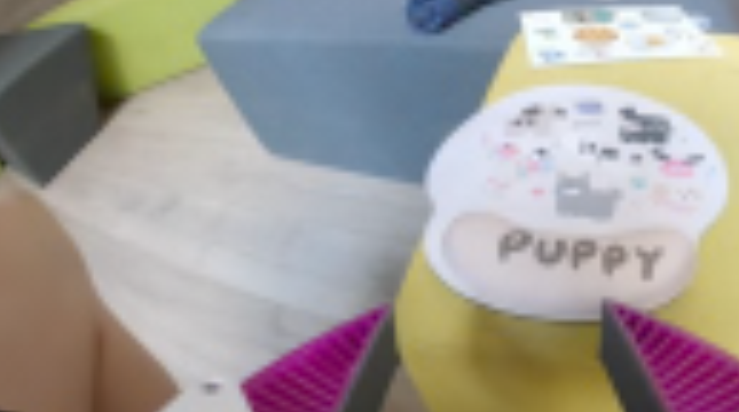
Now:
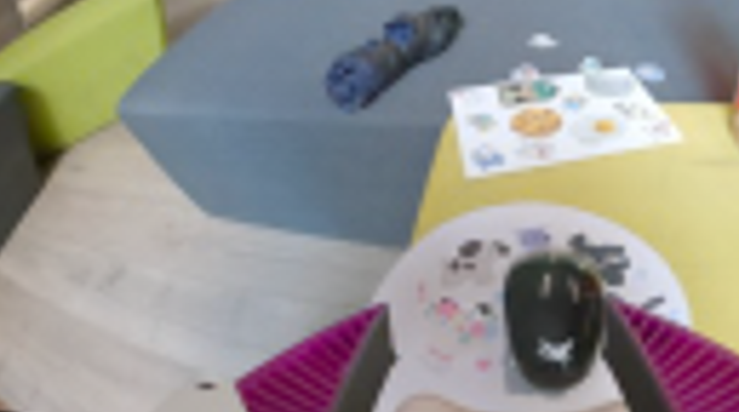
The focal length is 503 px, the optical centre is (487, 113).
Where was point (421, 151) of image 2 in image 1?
[487, 76]
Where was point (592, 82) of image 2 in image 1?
[646, 14]
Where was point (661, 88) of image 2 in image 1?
[708, 27]
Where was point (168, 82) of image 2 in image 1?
[252, 15]
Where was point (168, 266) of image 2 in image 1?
[225, 197]
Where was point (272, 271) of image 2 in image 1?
[328, 205]
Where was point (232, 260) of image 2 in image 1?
[290, 194]
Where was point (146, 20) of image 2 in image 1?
out of view
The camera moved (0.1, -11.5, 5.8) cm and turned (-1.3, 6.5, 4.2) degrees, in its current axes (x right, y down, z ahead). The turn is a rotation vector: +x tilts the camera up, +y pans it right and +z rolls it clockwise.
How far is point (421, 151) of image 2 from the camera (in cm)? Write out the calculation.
Same point in image 1: (487, 76)
Lens distortion: small
Corrected for the turn = (487, 76) rotated by (1.3, -6.5, -4.2) degrees = (427, 66)
Shift in y = 66 - 151 = -85 px
Pixels from centre = 66 - 113 = -47 px
Depth = (focal length * move down - pixels from centre * move ahead) / shift = (503 * (-11.5) - (-47) * 5.8) / (-85) = (-5784.5 - (-272.6)) / (-85) = -5511.9 / (-85) = 64.8 cm
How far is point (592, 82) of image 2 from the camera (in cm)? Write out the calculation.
Same point in image 1: (646, 14)
Lens distortion: too large to triangulate
Estimated depth ≈ 54.8 cm
